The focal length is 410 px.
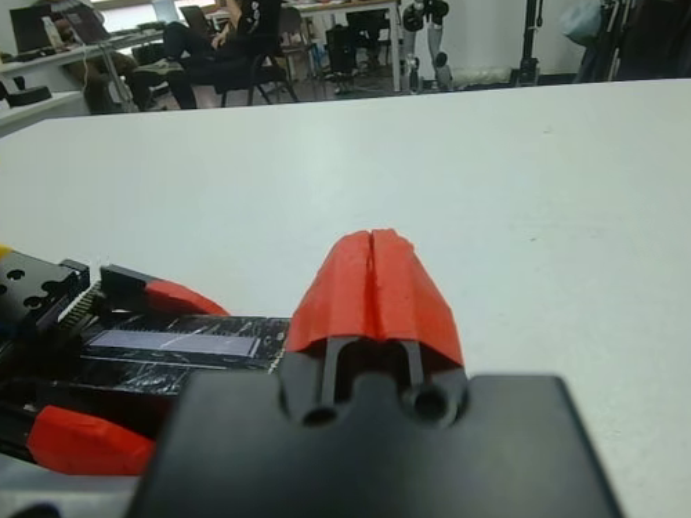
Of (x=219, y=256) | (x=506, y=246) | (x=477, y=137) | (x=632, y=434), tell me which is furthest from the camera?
(x=477, y=137)

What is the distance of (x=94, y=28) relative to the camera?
9.476ft

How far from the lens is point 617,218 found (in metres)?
0.268

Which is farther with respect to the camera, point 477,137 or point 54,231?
point 477,137

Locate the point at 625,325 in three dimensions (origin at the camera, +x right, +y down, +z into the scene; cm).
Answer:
(13.5, 3.2, 19.0)

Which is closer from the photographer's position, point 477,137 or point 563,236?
point 563,236

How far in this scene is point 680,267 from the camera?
0.720ft

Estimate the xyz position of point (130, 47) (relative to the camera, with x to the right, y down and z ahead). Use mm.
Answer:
(-1538, -1514, 3112)

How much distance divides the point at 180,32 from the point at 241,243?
3.063m

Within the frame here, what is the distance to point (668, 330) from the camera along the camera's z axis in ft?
0.603

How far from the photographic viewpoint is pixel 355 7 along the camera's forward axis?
9.350ft

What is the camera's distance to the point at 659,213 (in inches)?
10.53

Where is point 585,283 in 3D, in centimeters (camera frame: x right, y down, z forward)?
(13.2, 1.4, 22.0)

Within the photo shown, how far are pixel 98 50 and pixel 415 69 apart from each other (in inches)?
81.45

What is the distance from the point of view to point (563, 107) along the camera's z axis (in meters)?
0.487

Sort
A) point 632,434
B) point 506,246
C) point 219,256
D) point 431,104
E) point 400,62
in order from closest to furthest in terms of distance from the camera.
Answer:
point 632,434, point 506,246, point 219,256, point 431,104, point 400,62

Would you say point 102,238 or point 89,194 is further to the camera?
point 89,194

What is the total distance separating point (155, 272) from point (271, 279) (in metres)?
0.089

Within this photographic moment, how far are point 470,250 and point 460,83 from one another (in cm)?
316.2

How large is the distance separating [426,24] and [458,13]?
344 mm

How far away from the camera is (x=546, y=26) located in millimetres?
2828

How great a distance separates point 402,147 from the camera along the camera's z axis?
0.443 meters

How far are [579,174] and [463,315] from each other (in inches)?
7.97
